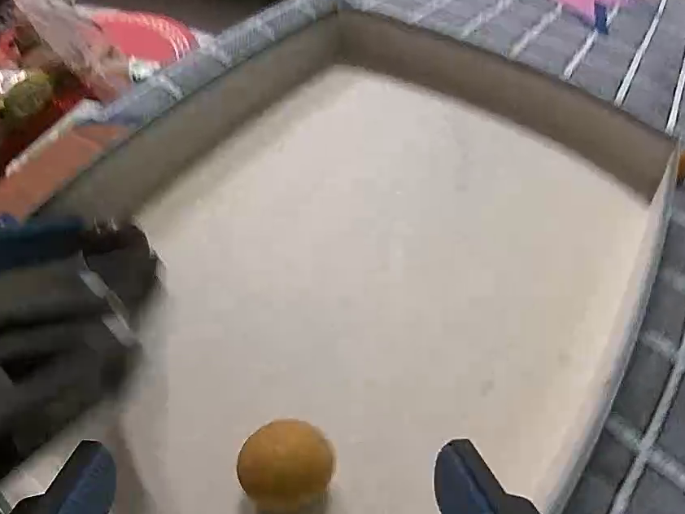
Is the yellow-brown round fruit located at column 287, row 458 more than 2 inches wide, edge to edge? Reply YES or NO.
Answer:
NO
